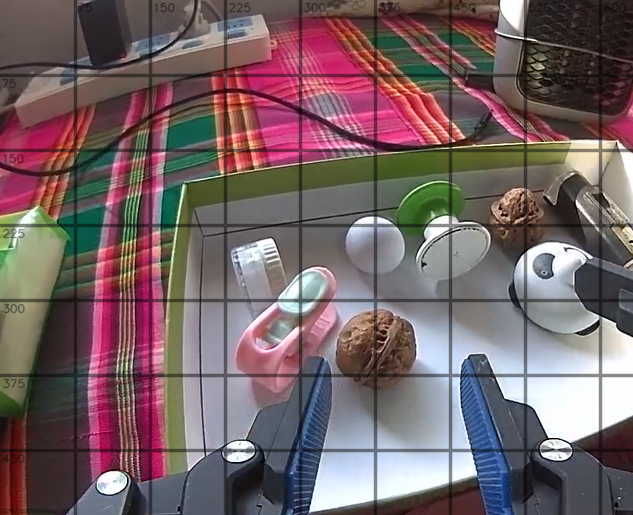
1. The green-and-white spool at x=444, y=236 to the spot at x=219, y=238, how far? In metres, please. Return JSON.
{"estimate_m": 0.110}
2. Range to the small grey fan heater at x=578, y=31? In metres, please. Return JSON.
{"estimate_m": 0.227}
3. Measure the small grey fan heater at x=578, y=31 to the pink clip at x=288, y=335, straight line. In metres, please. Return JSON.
{"estimate_m": 0.269}
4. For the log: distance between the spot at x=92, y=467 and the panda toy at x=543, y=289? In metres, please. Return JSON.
{"estimate_m": 0.199}
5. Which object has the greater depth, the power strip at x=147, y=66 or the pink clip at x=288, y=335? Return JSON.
{"estimate": "power strip"}
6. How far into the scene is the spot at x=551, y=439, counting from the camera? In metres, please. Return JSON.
{"estimate_m": 0.073}
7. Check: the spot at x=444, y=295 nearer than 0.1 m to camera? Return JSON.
{"estimate": false}
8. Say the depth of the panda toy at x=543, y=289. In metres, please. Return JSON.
{"estimate_m": 0.163}
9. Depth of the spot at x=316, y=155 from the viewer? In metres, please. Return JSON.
{"estimate_m": 0.251}
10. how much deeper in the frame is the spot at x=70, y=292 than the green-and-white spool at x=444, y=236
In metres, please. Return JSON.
{"estimate_m": 0.035}
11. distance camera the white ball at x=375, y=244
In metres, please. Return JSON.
{"estimate_m": 0.181}
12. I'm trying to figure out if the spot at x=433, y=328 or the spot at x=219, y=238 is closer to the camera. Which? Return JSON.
{"estimate": "spot at x=433, y=328"}
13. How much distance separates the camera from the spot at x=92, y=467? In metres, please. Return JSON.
{"estimate_m": 0.143}
